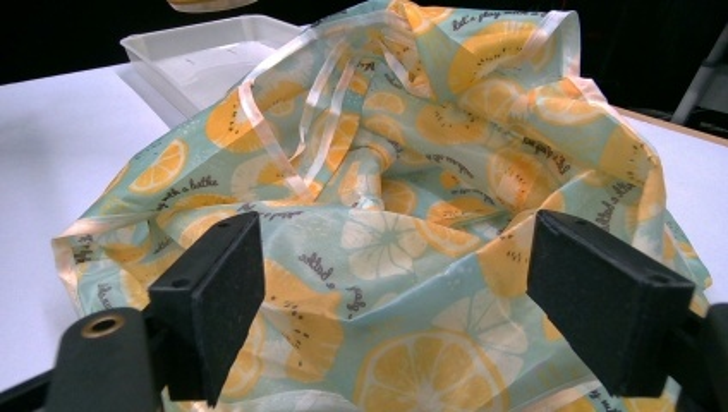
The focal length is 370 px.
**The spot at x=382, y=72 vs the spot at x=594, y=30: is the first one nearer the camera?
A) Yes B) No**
A)

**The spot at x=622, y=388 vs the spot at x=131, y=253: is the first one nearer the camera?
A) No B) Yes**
B)

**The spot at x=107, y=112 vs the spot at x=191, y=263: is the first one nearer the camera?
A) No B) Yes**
A)

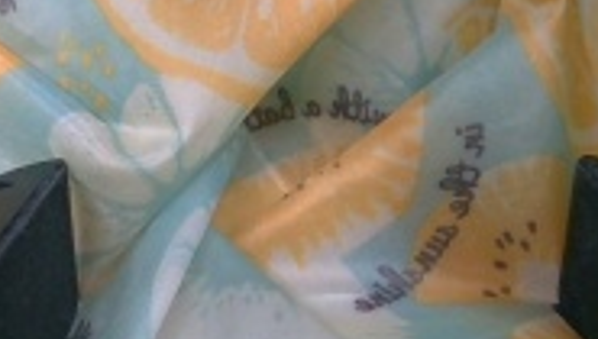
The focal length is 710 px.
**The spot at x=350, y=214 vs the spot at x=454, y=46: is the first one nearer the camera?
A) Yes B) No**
A)

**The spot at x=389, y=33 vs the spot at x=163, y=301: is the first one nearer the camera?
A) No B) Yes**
A)

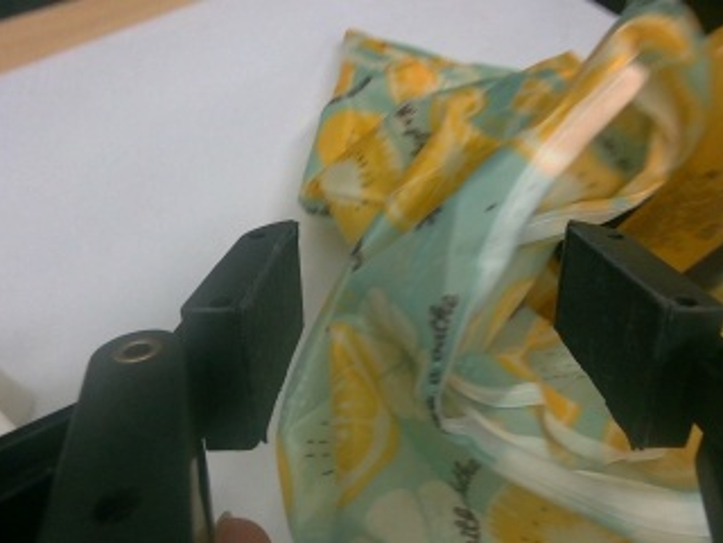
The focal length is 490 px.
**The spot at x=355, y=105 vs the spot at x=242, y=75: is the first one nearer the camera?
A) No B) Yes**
B)

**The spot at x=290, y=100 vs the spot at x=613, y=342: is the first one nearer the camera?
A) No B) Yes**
A)

